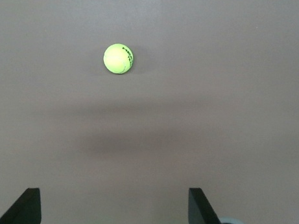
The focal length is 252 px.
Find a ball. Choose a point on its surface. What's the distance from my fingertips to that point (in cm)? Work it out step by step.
Where the fingertips would meet: at (115, 192), depth ≈ 16.4 cm
Ball: at (119, 59), depth ≈ 53.8 cm
Ahead = object depth - fingertip depth = 53.8 - 16.4 = 37.4 cm
Right of the fingertips ≈ -1.5 cm
Down from the fingertips ≈ -14.4 cm
Total distance = √(ahead² + right² + down²) = √(37.4² + (-1.5)² + (-14.4)²) = 40.1 cm
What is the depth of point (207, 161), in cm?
64.6
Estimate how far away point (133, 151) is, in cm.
63.9
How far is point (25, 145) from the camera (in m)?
0.635
